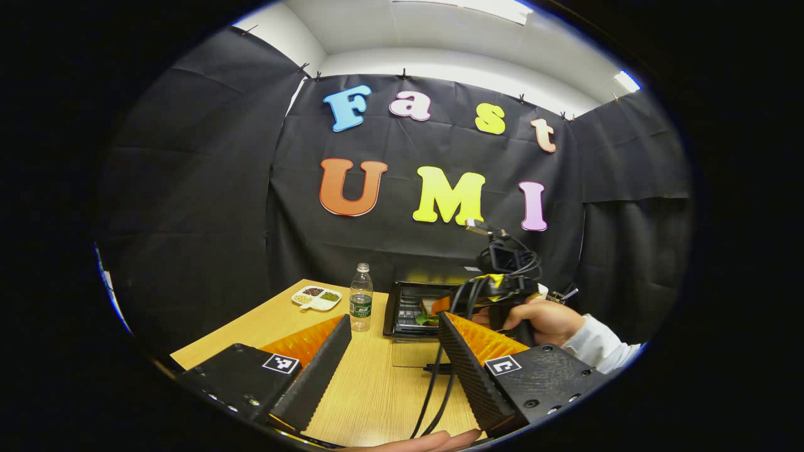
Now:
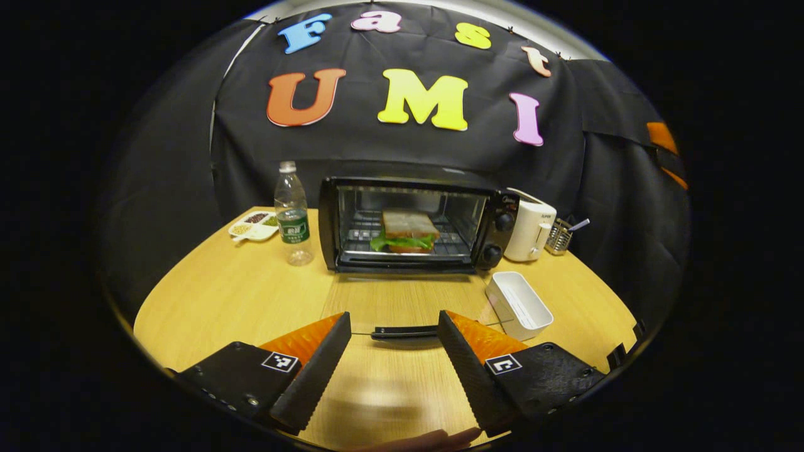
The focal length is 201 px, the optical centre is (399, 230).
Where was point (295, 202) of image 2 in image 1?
[364, 290]
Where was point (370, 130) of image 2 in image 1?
[407, 227]
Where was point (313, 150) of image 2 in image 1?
[359, 240]
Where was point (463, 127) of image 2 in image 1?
[480, 223]
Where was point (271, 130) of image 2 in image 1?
[322, 213]
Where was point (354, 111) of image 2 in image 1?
[394, 207]
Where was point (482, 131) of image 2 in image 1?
[496, 226]
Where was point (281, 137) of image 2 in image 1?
[332, 223]
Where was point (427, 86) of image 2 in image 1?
[452, 185]
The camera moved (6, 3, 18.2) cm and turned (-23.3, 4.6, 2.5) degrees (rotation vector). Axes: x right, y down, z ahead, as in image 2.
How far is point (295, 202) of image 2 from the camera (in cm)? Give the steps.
In image 1: (364, 290)
Lens distortion: too large to triangulate
Depth by eye ~ 30.6 cm
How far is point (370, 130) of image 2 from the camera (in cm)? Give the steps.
In image 1: (407, 227)
Lens distortion: too large to triangulate
Depth by eye ~ 61.6 cm
